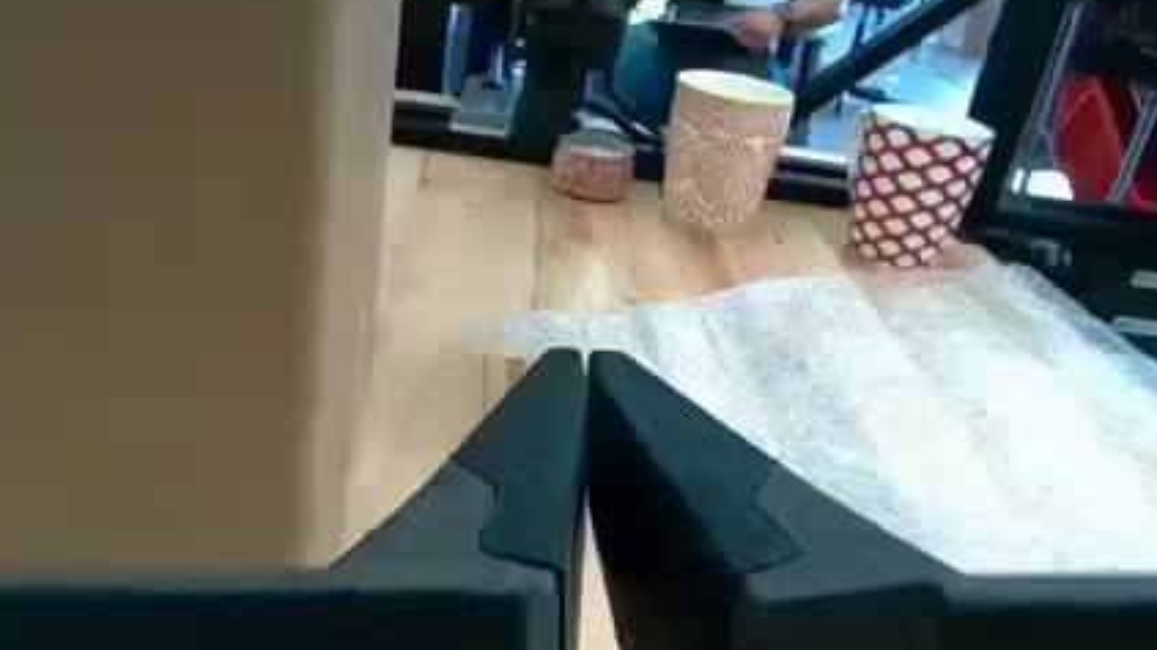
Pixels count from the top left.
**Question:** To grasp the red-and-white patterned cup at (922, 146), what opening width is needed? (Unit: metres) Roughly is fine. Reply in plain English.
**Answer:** Around 0.08 meters, I'd say.

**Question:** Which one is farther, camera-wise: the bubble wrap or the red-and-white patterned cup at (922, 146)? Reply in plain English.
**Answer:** The red-and-white patterned cup.

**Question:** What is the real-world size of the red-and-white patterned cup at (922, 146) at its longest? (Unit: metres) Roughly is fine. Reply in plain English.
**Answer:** That's around 0.11 meters.

